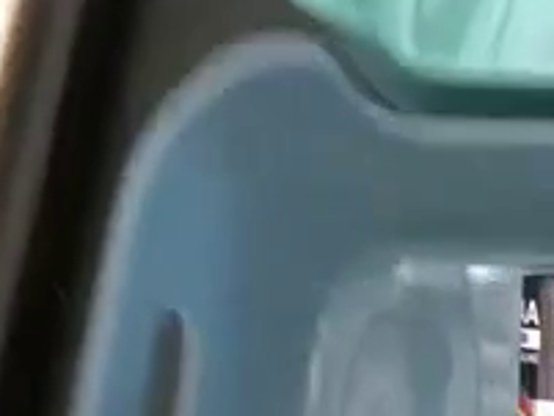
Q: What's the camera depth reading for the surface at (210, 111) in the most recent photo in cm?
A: 17.0 centimeters
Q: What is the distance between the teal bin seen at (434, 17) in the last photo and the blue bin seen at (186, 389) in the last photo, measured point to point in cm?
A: 13.3 centimeters
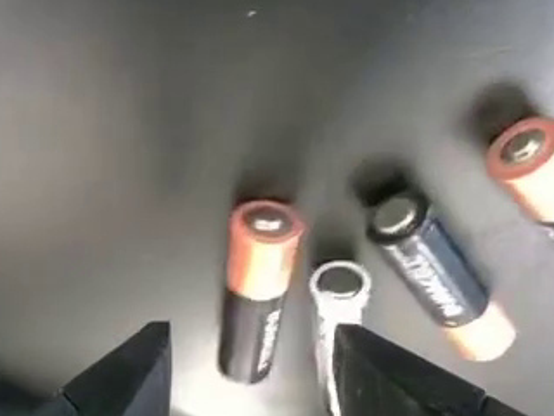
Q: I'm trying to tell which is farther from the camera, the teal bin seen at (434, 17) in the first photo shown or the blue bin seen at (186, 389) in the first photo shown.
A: the teal bin
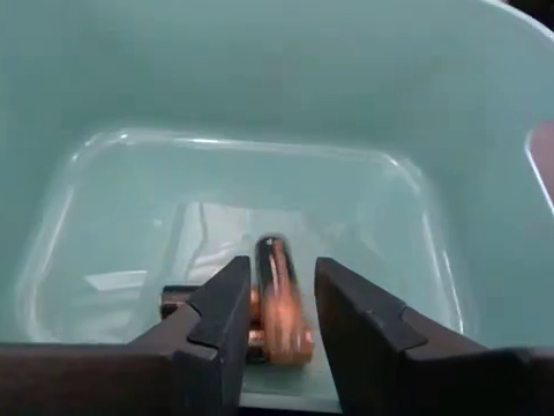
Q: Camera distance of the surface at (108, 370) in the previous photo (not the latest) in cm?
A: 7.6 centimeters
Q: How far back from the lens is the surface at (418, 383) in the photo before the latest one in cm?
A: 7.7 centimeters
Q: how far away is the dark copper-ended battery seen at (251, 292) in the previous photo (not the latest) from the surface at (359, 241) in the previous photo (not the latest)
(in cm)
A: 2.9 centimeters
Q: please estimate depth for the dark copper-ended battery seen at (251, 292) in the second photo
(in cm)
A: 12.7 centimeters
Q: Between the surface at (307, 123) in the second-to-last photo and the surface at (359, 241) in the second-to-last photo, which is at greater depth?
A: the surface at (359, 241) in the second-to-last photo
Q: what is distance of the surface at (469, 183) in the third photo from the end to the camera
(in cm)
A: 20.5 centimeters
